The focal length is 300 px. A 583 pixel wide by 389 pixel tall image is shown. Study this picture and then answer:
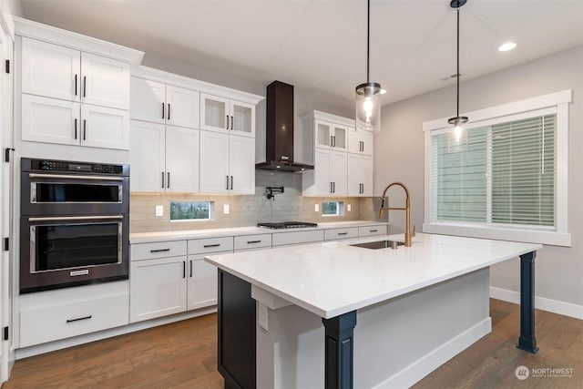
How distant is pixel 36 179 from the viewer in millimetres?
2281

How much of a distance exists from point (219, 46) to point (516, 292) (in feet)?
14.5

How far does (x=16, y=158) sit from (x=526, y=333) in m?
4.19

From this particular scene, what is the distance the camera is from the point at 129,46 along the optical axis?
3170mm

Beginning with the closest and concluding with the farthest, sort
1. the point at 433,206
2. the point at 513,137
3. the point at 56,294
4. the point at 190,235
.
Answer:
1. the point at 56,294
2. the point at 190,235
3. the point at 513,137
4. the point at 433,206

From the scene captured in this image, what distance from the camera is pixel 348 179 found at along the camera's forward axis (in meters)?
4.82

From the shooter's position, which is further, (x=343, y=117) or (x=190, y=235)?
(x=343, y=117)

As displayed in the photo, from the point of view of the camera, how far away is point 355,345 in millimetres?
1661

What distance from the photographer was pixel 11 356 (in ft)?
7.15

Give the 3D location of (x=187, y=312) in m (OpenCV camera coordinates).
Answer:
(-1.09, 1.24, 3.13)

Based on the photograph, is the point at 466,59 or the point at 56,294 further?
the point at 466,59

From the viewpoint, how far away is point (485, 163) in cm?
397

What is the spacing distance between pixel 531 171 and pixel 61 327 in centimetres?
499

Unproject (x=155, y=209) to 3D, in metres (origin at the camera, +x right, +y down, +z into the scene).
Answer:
(-1.53, 0.16, 3.38)

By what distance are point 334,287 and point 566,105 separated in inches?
143

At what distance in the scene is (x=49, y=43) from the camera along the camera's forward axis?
93.2 inches

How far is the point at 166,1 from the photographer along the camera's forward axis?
2.45m

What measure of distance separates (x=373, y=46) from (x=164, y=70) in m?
2.34

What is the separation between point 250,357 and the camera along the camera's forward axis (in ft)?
5.32

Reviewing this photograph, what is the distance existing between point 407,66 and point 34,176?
12.7 ft

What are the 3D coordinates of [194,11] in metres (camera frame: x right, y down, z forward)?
(-0.83, -1.56, 2.57)

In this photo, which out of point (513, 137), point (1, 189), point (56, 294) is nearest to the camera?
point (1, 189)

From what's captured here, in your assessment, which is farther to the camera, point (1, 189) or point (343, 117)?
point (343, 117)
